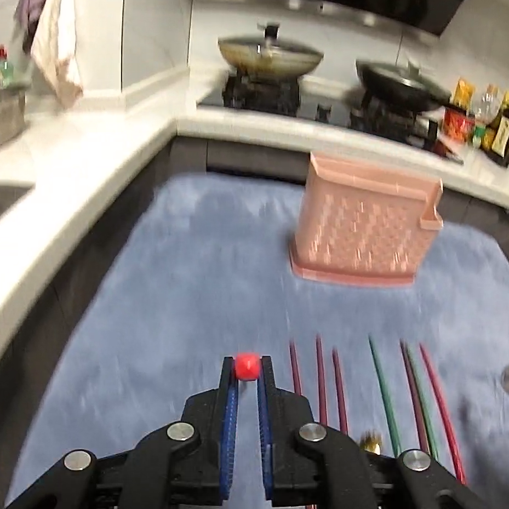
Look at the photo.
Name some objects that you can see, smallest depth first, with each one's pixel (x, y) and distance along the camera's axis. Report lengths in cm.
pink plastic basket: [359, 223], 37.4 cm
stainless steel pot: [267, 57], 74.7 cm
black wok: [402, 87], 76.5 cm

